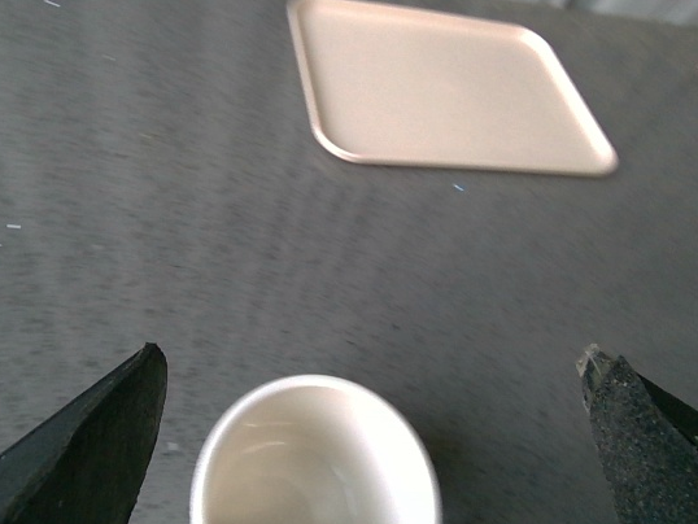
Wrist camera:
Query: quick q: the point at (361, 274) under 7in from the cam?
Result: No.
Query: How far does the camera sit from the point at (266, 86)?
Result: Around 16.9in.
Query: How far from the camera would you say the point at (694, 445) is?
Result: Around 3.0in.
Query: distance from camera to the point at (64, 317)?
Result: Around 10.9in.
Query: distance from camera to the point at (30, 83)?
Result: Around 14.1in.
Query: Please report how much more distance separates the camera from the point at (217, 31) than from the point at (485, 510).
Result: Around 6.3in.
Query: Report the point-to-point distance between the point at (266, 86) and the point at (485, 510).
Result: Around 13.7in.
